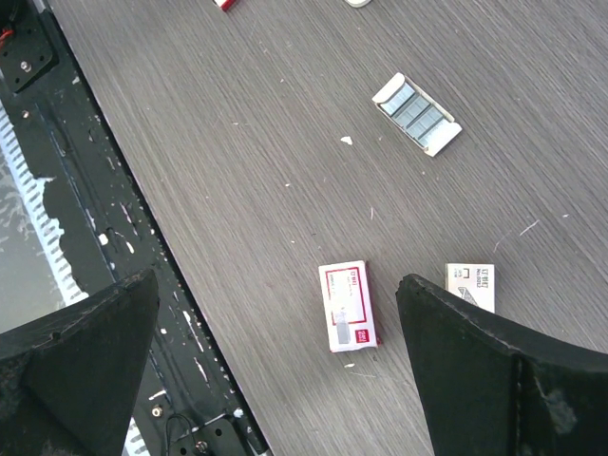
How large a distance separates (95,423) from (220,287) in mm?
271

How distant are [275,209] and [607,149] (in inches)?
9.85

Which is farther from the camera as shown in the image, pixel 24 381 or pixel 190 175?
pixel 190 175

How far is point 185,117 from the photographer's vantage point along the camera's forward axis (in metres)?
0.39

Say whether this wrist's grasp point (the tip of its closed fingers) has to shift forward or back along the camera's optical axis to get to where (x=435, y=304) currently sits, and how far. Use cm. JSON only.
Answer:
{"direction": "back", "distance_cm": 3.4}

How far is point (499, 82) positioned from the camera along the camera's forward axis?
0.32 metres

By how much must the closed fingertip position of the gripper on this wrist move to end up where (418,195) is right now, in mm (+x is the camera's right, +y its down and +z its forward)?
(100, -46, 181)

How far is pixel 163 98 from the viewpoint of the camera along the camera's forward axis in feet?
1.31

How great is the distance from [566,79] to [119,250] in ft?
1.34

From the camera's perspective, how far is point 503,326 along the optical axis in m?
0.10

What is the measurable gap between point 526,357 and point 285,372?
0.965ft

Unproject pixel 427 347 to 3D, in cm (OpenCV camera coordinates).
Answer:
(3.6, 3.5, 12.1)

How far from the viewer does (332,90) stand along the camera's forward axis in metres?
0.35

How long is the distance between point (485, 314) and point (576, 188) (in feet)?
0.83

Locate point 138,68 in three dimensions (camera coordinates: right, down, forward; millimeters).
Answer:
(-170, -163, 412)

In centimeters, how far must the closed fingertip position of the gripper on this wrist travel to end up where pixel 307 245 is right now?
20.1

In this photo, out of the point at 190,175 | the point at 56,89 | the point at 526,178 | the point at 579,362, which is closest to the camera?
the point at 579,362

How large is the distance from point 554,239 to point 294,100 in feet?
0.76

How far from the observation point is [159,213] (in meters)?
0.39

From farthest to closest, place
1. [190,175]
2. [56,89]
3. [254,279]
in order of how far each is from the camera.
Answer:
[56,89] → [190,175] → [254,279]

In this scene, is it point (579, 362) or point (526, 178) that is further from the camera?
point (526, 178)

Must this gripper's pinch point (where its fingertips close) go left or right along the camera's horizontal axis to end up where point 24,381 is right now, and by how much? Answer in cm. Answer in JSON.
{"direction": "left", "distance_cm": 4.0}

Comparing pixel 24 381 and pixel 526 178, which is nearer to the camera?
pixel 24 381

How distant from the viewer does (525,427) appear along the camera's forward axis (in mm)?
73

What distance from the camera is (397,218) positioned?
33.2 centimetres

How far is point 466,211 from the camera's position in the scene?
31.9 centimetres

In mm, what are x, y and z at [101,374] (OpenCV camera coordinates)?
(-52, 37, 101)
